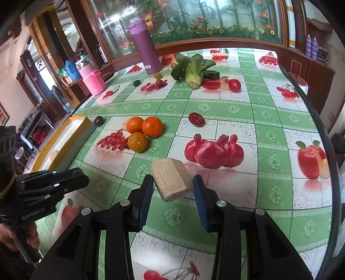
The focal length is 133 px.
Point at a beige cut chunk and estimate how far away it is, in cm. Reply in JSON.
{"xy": [171, 179], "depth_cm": 10.3}
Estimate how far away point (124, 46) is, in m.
1.064
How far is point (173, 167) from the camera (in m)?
0.109
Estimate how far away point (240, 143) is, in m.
0.180
